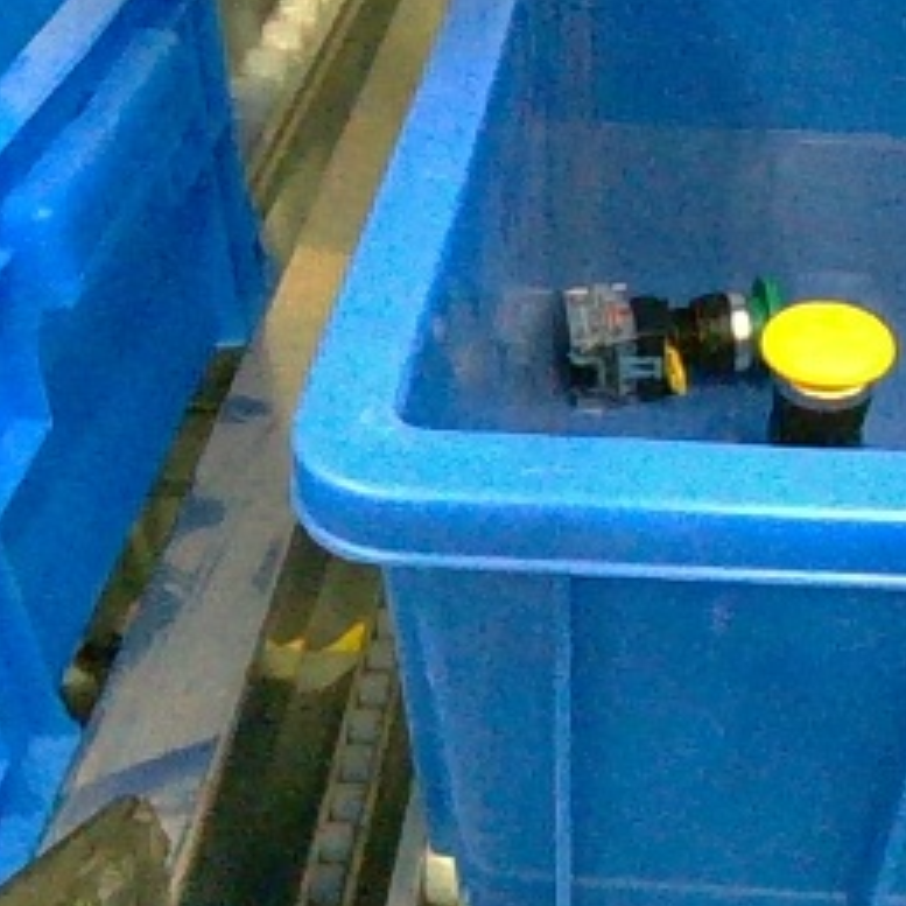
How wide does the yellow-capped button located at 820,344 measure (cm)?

Around 4.0 cm.

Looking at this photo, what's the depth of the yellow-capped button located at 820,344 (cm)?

Around 42.3 cm.

